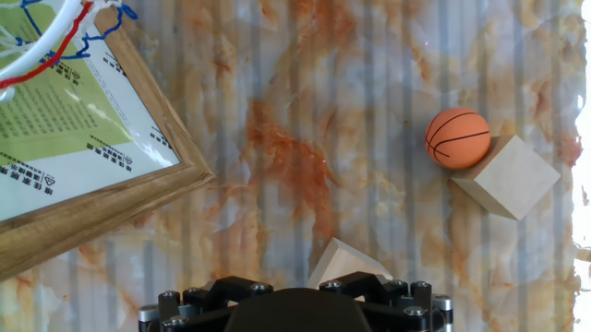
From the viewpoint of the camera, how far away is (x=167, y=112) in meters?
0.429

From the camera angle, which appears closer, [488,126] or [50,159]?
[50,159]

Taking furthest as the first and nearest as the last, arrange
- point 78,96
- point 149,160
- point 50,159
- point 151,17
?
point 151,17 → point 149,160 → point 78,96 → point 50,159

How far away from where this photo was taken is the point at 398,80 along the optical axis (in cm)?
44.9

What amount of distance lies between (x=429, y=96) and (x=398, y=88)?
0.035m

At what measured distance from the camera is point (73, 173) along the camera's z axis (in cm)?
29.9

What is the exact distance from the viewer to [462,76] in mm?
450

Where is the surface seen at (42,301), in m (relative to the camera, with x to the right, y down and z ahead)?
(-0.277, 0.139, 0.450)

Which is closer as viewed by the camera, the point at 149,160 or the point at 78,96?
the point at 78,96

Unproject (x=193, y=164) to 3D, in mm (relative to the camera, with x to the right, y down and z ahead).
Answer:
(-107, -7, 424)

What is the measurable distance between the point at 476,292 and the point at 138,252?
368 millimetres

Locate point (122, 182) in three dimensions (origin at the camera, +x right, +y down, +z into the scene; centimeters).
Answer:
(-14.1, 0.8, 33.5)

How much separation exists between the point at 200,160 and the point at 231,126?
0.049 m

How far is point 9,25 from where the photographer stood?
29.2 centimetres

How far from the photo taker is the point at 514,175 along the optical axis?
1.285ft

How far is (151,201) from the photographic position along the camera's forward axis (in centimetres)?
34.0

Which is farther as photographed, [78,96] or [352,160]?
[352,160]

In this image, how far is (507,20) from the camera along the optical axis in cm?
44.9

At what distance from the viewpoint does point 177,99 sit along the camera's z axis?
1.467ft

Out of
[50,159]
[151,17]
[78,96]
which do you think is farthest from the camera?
[151,17]

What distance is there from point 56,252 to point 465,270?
389 mm

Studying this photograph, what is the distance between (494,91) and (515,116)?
0.116 ft

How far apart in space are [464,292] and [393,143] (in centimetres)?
18.0
